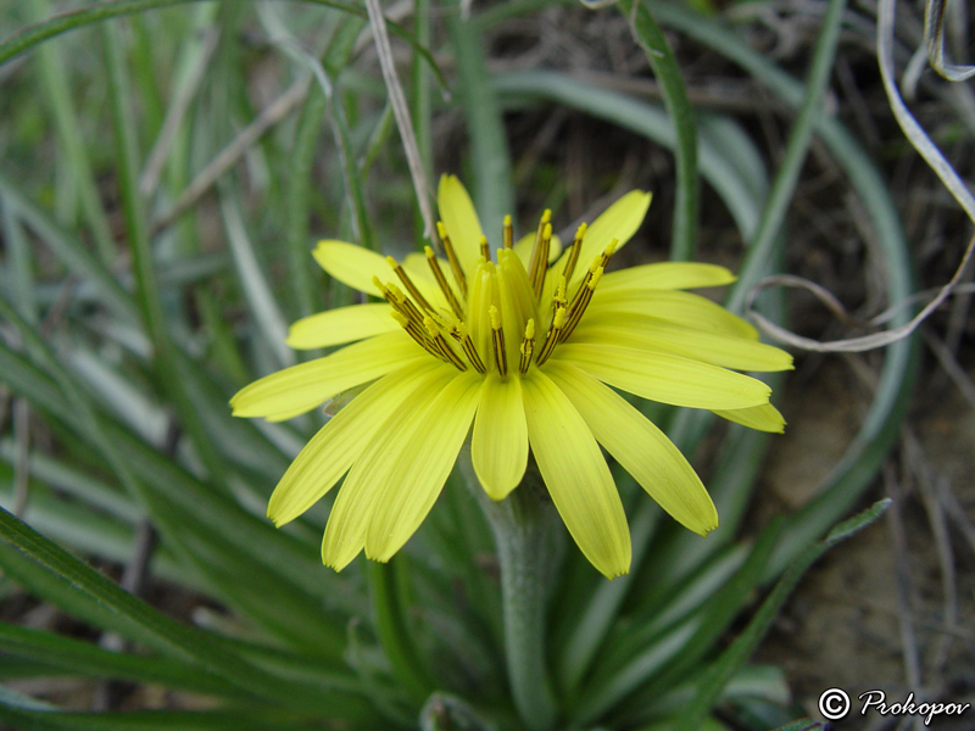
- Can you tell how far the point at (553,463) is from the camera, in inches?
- 2.4in.
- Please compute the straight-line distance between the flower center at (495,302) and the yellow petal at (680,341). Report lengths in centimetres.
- 1.5cm.
